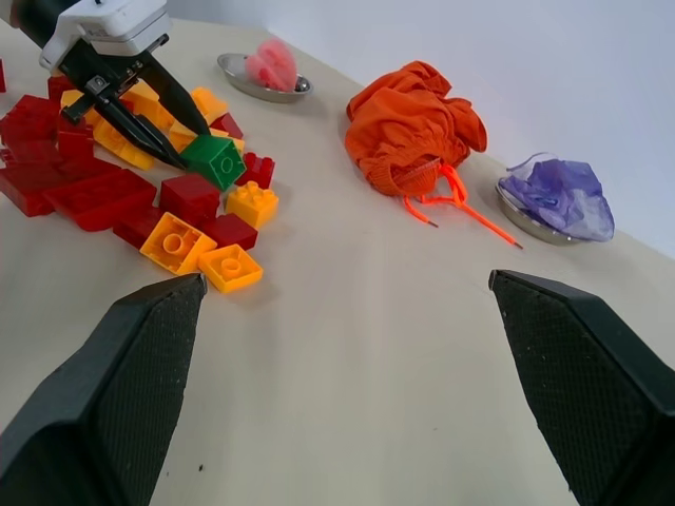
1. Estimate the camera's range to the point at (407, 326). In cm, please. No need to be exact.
29
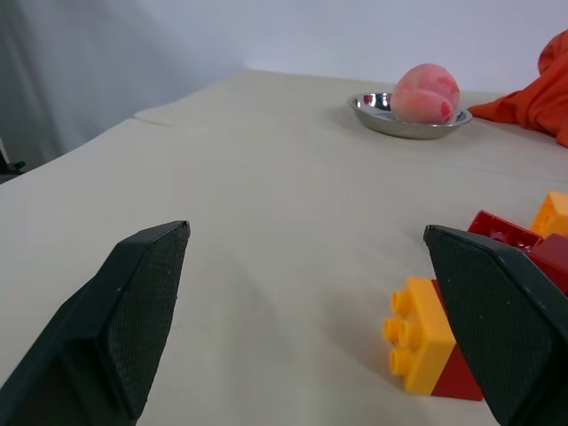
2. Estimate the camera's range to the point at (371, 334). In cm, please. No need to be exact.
15
